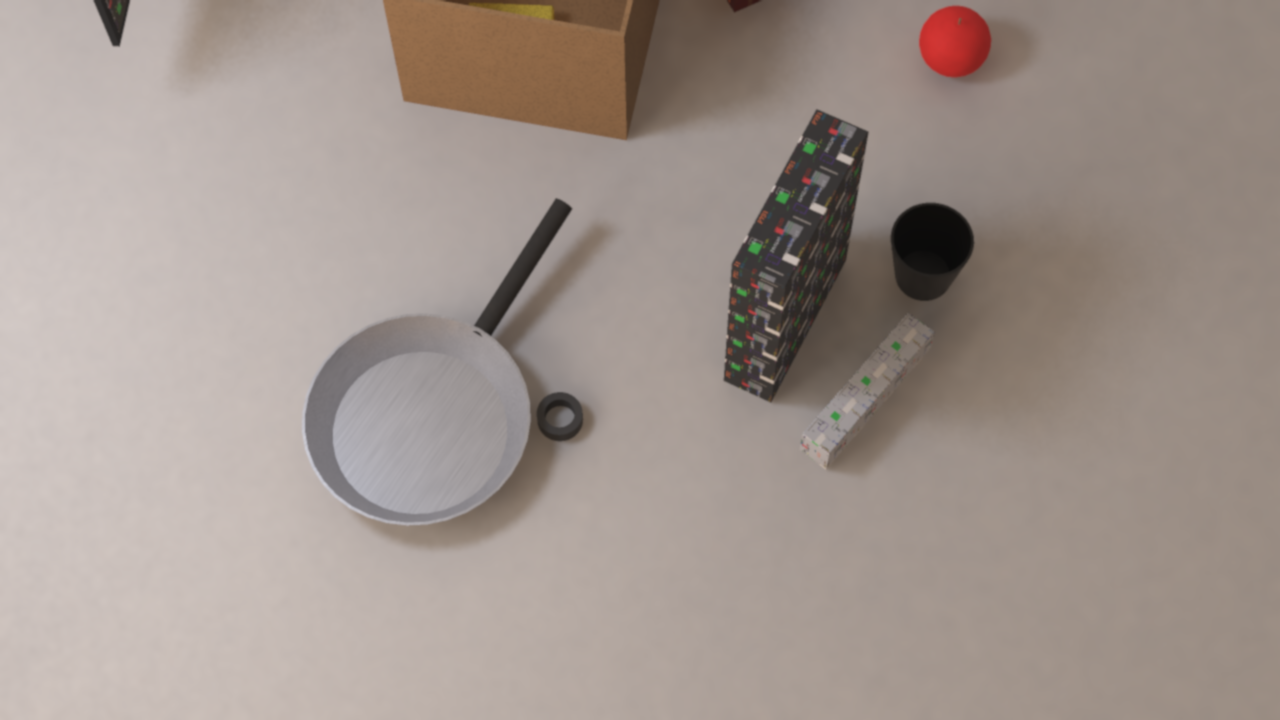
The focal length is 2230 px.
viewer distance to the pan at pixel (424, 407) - 2.4 m
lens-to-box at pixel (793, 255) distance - 2.1 m
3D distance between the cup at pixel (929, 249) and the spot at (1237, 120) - 0.4 m
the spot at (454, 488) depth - 2.3 m
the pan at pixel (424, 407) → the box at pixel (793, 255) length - 0.5 m
